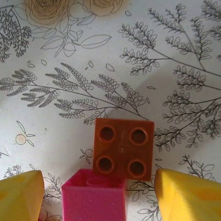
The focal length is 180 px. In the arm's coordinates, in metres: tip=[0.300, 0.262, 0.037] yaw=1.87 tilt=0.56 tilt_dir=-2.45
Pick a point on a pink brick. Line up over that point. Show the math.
Pink brick: at (95, 196)
Going straight down, the gripper lands at: (99, 178)
Gap right in the image ≈ -0.001 m
Gap up in the image ≈ -0.006 m
Image right, in the arm's axes = (cos(yaw), sin(yaw)) = (cos(1.87), sin(1.87)) = (-0.295, 0.956)
Image up, in the arm's axes = (-sin(yaw), cos(yaw)) = (-0.956, -0.295)
Move = gap right × image right + gap up × image up = -0.001 × (-0.295, 0.956) + (-0.006) × (-0.956, -0.295) = (0.006, 0.001) m
Goal = tip + move = (0.300, 0.262) + (0.006, 0.001) = (0.306, 0.263) m
Length of the move = √(0.006² + 0.001²) = 0.006 m
Already lined up (within 0.02 m)? 0.006 < 0.02, so yes
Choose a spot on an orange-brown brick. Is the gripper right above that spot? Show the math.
Orange-brown brick: at (124, 148)
Going straight down, the gripper lands at: (99, 178)
Gap right in the image ≈ 0.013 m
Gap up in the image ≈ 0.016 m
Image right, in the arm's axes = (cos(yaw), sin(yaw)) = (cos(1.87), sin(1.87)) = (-0.295, 0.956)
Image up, in the arm's axes = (-sin(yaw), cos(yaw)) = (-0.956, -0.295)
Move = gap right × image right + gap up × image up = 0.013 × (-0.295, 0.956) + 0.016 × (-0.956, -0.295) = (-0.019, 0.008) m
Goal = tip + move = (0.300, 0.262) + (-0.019, 0.008) = (0.281, 0.270) m
Length of the move = √((-0.019)² + 0.008²) = 0.021 m
Lined up (within 0.02 m)? 0.021 ≥ 0.02, so no
